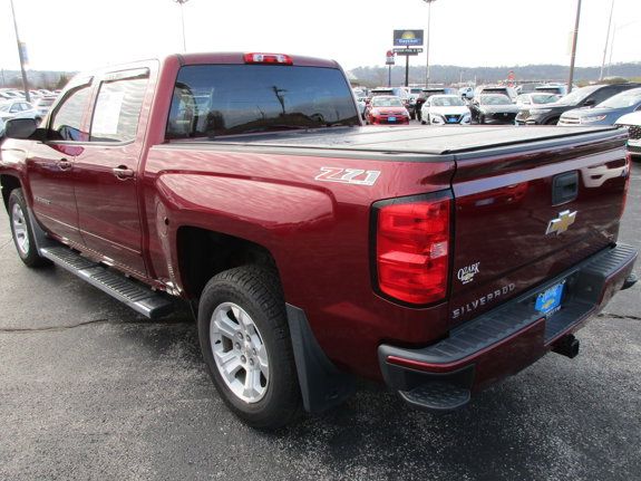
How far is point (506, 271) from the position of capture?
2176mm

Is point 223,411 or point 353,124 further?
point 353,124

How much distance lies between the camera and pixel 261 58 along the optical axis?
11.7ft

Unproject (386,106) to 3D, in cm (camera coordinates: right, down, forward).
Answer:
(264, -536, 2050)

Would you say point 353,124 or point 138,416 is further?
point 353,124

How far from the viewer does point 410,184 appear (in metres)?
1.81

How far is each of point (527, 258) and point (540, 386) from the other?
47.7 inches

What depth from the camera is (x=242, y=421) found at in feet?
9.04

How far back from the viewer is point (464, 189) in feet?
6.15

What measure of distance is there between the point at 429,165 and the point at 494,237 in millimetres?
467

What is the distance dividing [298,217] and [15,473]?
6.03 ft

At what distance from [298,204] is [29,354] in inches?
103

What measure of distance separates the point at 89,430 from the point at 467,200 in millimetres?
2297

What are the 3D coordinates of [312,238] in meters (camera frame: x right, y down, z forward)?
(-0.03, -0.01, 2.08)

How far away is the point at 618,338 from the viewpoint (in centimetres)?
364

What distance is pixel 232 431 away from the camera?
108 inches

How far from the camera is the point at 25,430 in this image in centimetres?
278

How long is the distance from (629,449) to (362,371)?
146cm

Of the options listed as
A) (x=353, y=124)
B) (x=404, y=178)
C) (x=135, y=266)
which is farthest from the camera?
(x=353, y=124)

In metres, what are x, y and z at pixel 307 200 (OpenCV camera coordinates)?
(-0.05, -0.16, 2.10)

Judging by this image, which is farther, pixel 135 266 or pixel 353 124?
pixel 353 124

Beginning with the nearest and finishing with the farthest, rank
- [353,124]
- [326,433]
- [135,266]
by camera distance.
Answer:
1. [326,433]
2. [135,266]
3. [353,124]

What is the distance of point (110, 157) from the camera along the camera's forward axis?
3310mm
